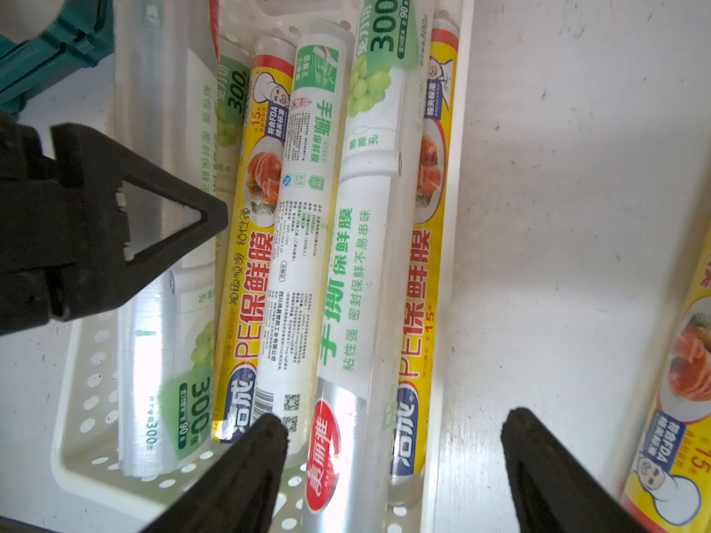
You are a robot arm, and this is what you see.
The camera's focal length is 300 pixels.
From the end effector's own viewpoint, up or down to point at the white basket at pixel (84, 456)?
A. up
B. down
B.

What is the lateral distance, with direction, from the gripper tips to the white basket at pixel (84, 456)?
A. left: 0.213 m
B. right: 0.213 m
A.

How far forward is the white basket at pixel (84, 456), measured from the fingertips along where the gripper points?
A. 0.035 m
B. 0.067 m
B.

